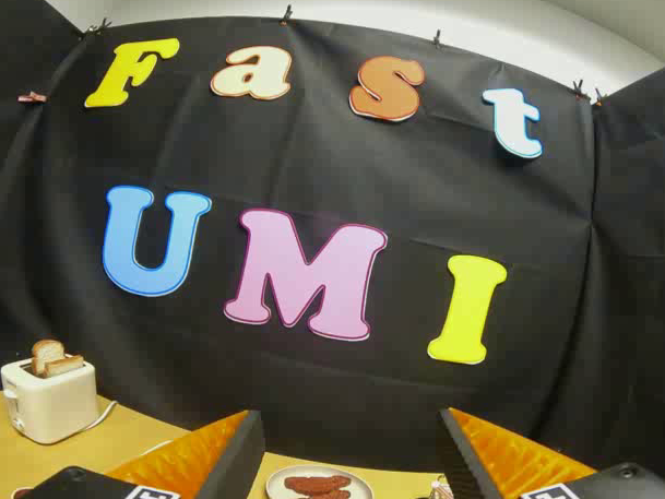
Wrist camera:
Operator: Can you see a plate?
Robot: Yes.
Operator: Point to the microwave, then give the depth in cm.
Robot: No microwave visible.
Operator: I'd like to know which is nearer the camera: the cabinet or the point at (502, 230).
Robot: No cabinet in view.
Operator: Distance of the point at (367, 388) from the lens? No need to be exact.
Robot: 79 centimeters.
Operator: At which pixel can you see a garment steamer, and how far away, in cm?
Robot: Not in the image.
